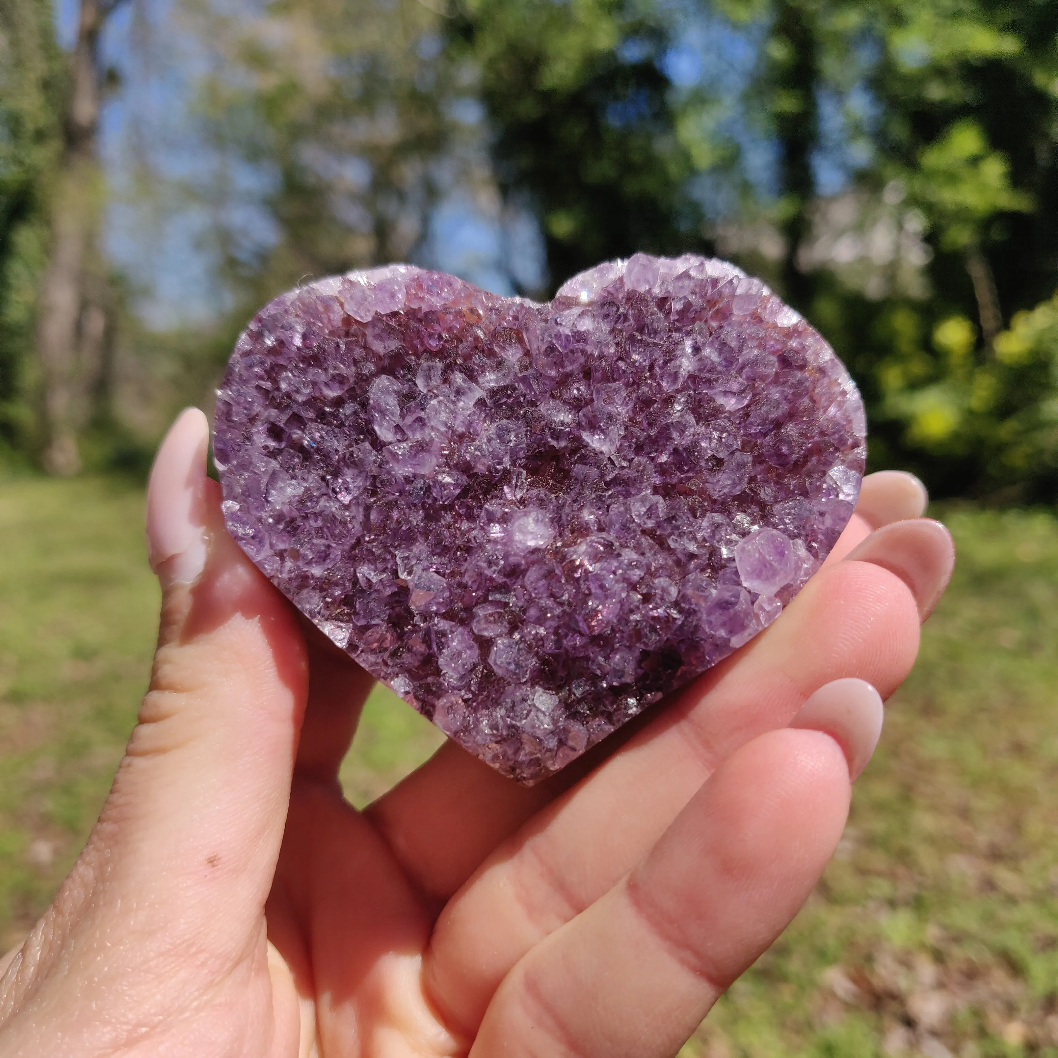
**Tell me the width of the amethyst geode heart in the real world.**
approx. 8.0 cm

